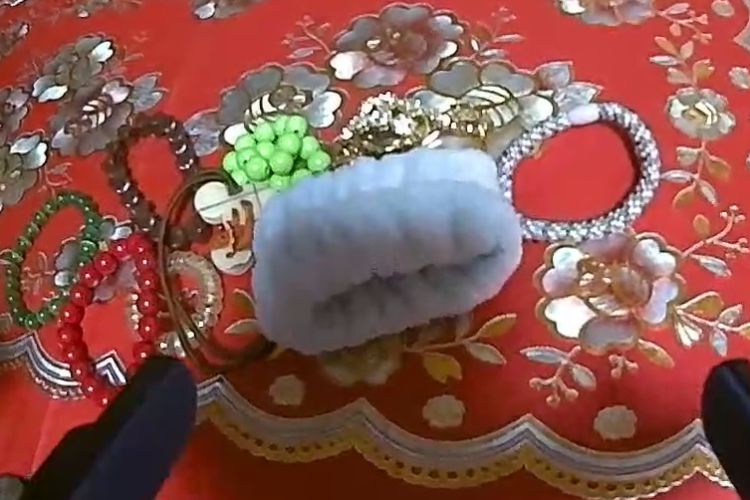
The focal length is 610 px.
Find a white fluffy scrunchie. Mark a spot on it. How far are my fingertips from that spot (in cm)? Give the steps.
Where the fingertips would meet: at (450, 354), depth ≈ 12.9 cm
White fluffy scrunchie: at (370, 249), depth ≈ 17.2 cm
Forward = object depth − fingertip depth = 17.2 − 12.9 = 4.3 cm
Right of the fingertips ≈ -2.3 cm
Down from the fingertips ≈ -1.8 cm
Straight-line distance = √(forward² + right² + down²) = √(4.3² + (-2.3)² + (-1.8)²) = 5.2 cm
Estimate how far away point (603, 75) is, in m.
0.243
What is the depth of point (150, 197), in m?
0.243
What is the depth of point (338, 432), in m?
0.178
